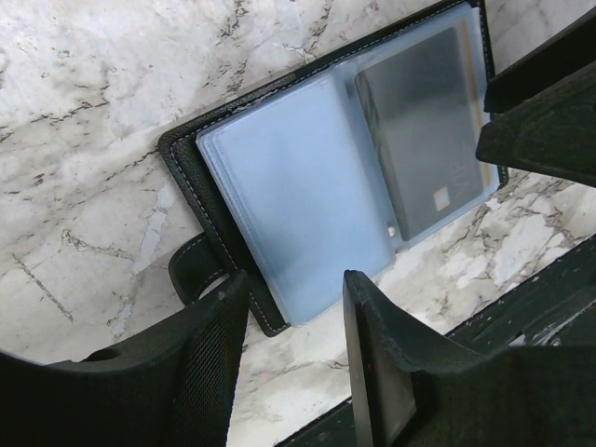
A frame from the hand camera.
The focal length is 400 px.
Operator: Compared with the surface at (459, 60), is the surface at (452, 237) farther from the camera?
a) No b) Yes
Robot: b)
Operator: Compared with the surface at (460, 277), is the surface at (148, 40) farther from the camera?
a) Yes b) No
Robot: b)
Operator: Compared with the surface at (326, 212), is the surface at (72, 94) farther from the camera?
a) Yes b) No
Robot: b)
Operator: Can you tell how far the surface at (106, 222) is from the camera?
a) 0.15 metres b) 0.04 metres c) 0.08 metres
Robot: a)
